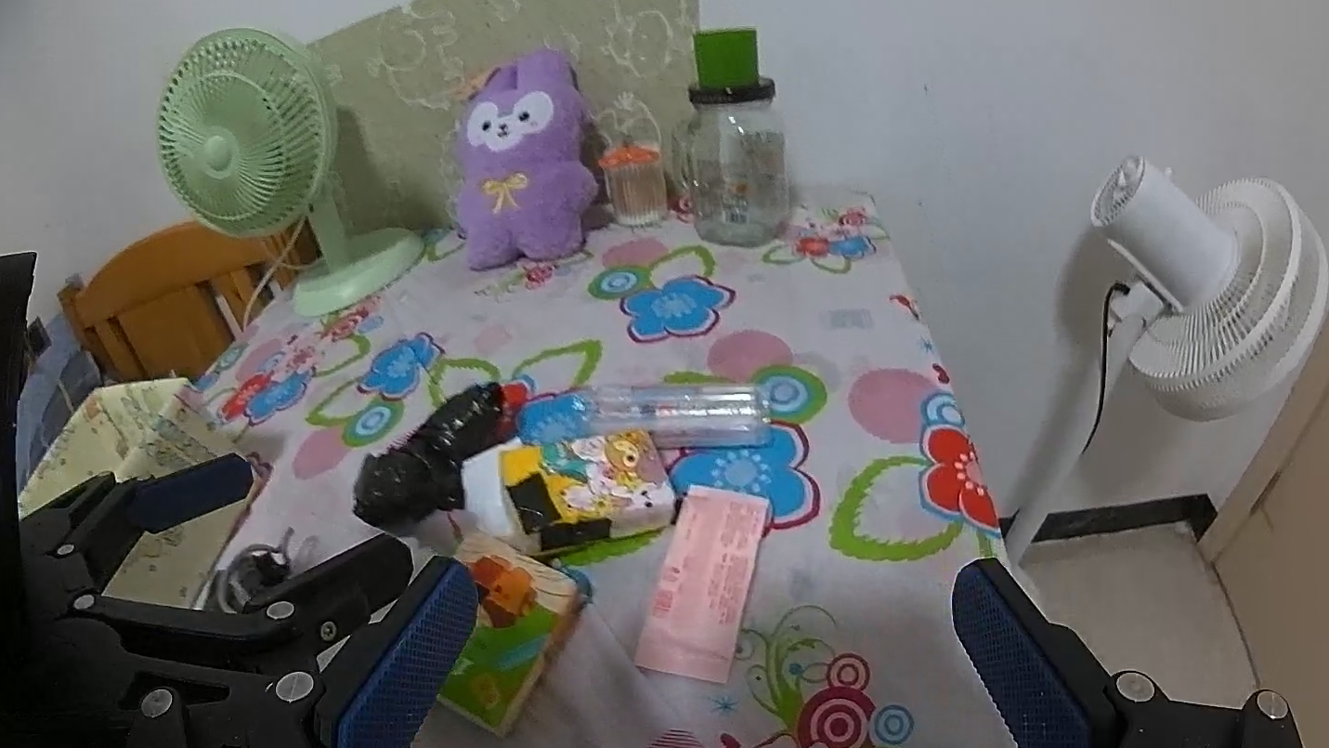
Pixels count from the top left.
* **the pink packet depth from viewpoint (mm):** 231
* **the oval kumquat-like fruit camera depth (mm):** Not visible.
